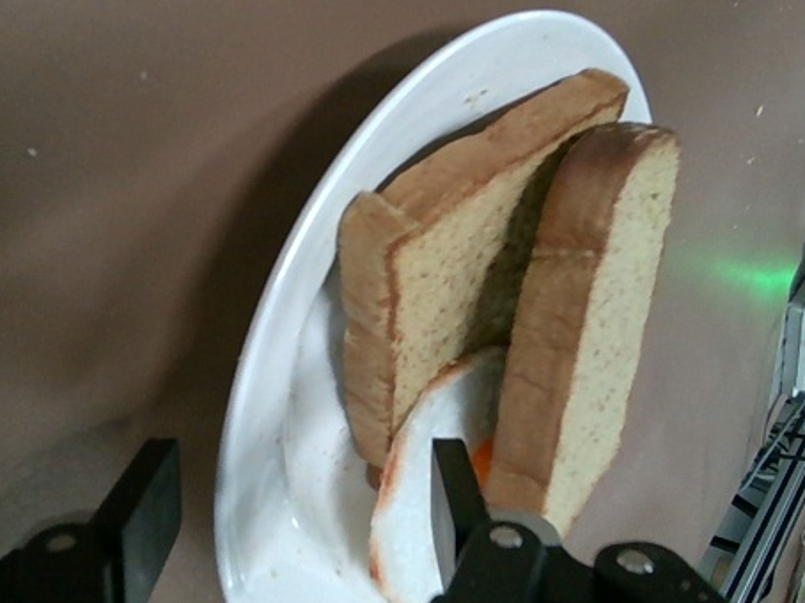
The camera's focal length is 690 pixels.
If I wanted my jaws lined up with the plate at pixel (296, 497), how far would I slide sideways, in cm?
The TCP must translate sideways to align with the plate, by 0.4 centimeters to the left.
Robot self-check: advance 3.8 centimeters in gripper direction; still short of the plate?
no
The plate relative to the end effector axis, up/down, as seen from the wrist camera, in cm?
In the tool frame, the up-or-down offset from the tool line to the plate is 2.1 centimeters down.
